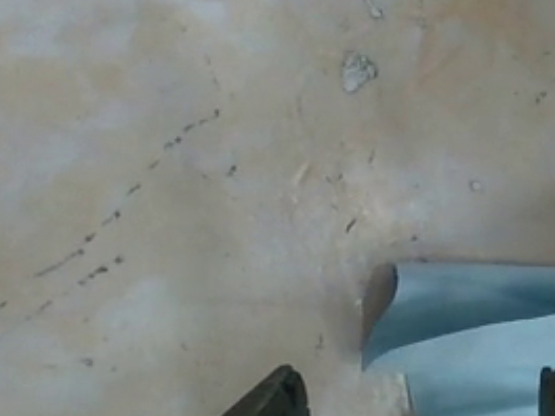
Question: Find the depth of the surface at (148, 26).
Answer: 0.175 m from the camera.

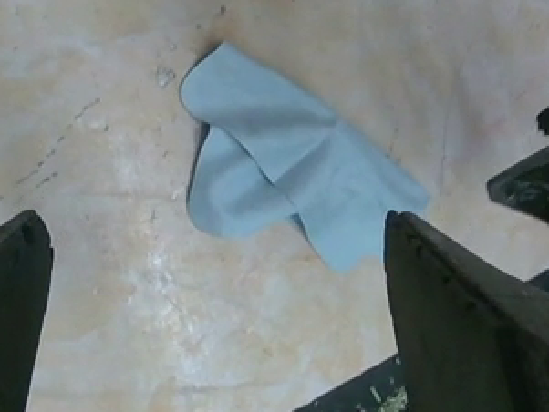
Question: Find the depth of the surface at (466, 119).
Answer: 0.407 m from the camera.

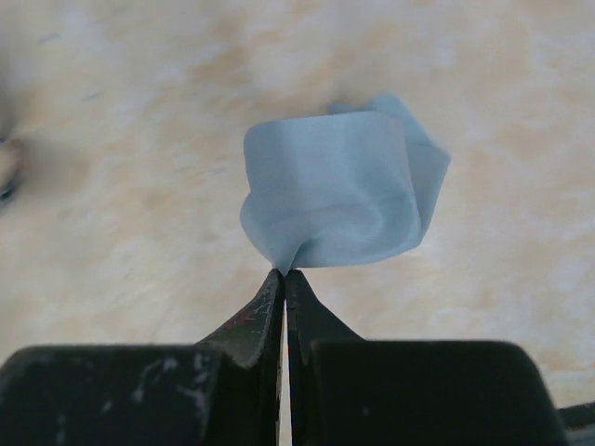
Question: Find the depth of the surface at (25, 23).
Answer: 0.188 m from the camera.

